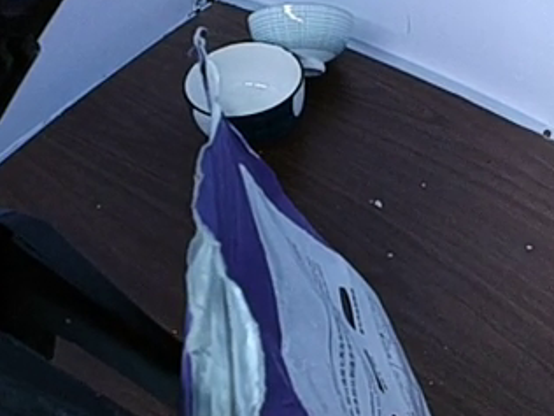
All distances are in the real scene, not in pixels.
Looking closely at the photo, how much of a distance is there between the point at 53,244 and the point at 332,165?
0.434 meters

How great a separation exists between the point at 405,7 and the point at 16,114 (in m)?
0.465

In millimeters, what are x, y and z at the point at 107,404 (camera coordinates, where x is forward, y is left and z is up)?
(89, 27, -31)

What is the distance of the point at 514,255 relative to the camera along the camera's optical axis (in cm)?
47.7

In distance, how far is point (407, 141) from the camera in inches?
22.34

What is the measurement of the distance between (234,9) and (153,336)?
68.7 centimetres

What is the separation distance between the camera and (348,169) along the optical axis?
55.1cm

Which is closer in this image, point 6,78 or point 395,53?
point 6,78

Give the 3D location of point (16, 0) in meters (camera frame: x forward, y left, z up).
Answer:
(0.103, 0.049, 0.041)

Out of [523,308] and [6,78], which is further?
[523,308]

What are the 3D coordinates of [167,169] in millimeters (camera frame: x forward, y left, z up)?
(570, 106, 38)

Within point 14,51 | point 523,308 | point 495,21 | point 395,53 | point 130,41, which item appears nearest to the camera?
point 14,51

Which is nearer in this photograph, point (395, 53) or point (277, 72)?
point (277, 72)

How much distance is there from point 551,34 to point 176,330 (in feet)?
1.441

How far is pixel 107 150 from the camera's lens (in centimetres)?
59.7

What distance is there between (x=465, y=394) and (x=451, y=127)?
277 mm

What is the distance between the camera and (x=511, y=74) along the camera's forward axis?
585 mm

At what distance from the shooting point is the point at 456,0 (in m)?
0.570

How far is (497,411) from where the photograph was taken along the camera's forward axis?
1.289 ft

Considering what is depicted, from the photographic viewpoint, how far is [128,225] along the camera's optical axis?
53.0cm

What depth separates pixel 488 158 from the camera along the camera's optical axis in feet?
1.797

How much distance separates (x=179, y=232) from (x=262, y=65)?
18.3cm

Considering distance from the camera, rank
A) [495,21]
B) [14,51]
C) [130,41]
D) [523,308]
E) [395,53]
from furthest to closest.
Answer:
[130,41] > [395,53] > [495,21] > [523,308] > [14,51]
